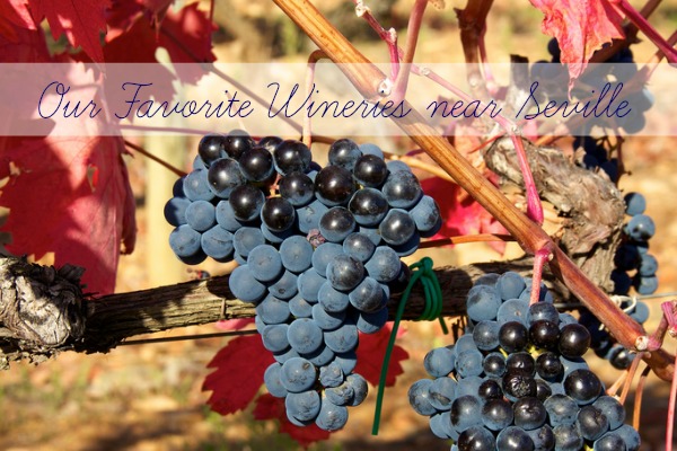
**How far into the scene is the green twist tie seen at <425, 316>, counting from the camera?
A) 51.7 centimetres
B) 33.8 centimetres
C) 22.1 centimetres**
A)

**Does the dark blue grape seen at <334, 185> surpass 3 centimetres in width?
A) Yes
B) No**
B)

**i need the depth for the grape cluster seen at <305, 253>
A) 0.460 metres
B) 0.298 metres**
A)

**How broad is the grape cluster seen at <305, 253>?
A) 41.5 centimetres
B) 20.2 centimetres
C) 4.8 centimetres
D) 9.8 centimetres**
D)

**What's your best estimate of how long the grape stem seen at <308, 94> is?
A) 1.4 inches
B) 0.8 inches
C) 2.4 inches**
A)

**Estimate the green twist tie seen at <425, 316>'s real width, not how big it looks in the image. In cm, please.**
2.1 centimetres.

